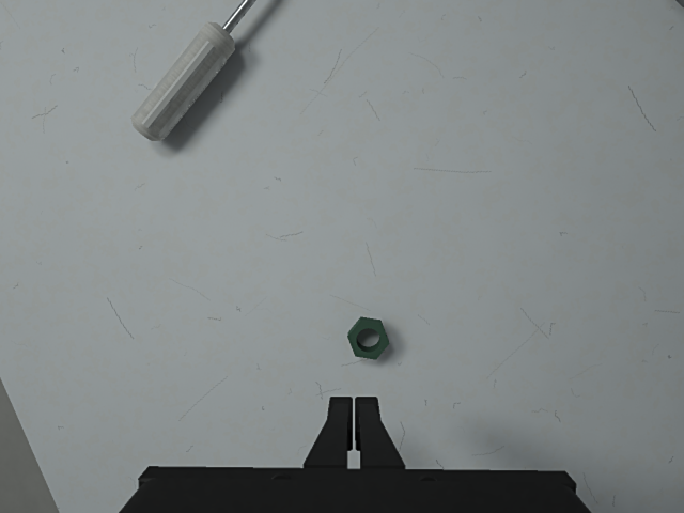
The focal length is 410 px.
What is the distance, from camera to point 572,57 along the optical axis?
21.2cm

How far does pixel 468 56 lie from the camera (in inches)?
8.44

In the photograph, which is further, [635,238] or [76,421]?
[76,421]

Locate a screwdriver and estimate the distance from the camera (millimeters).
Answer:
(187, 77), 204 millimeters

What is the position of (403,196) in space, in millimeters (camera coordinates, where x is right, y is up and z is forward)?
(33, 32, 220)

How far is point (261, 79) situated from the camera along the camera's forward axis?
220 millimetres

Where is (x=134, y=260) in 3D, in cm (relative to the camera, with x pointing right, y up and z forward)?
(-11.6, -0.2, 23.0)

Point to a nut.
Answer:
(368, 350)

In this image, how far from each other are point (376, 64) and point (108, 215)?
0.167m

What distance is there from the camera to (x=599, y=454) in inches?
8.79

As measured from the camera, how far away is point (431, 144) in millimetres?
218

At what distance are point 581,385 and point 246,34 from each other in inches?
10.21

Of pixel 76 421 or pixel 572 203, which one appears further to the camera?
pixel 76 421

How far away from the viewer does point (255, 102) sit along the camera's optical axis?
22.1cm

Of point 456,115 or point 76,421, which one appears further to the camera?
point 76,421

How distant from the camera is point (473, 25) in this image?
213 millimetres

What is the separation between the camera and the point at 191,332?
23.1cm

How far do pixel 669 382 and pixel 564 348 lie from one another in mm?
57

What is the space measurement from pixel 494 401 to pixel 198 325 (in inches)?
6.61
